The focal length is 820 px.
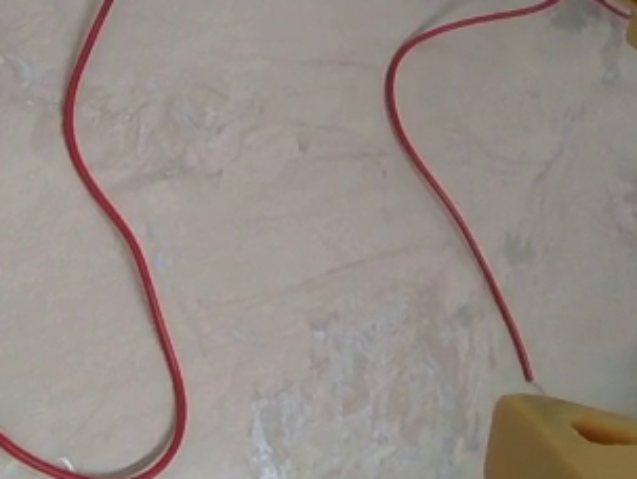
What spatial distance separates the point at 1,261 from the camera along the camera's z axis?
0.269 metres

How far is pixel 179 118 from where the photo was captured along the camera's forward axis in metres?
0.321

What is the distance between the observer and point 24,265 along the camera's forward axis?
0.273 m

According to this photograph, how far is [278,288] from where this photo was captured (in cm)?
34.2

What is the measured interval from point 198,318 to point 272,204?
5.9 centimetres

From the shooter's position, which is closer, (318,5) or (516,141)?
(318,5)

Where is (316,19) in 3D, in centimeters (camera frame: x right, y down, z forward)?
(-0.1, -10.2, 37.5)

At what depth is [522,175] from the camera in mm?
455

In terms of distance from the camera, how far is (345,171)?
1.228 ft

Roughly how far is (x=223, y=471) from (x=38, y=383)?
8.1 cm

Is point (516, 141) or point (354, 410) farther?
point (516, 141)

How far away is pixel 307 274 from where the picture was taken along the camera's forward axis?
0.352m

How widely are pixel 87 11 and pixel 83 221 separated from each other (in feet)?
0.268

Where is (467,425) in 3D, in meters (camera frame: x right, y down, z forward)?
(0.067, 0.084, 0.402)

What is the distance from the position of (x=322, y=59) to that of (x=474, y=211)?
11.4 cm

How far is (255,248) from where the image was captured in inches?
13.25

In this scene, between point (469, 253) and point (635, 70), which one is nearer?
point (469, 253)
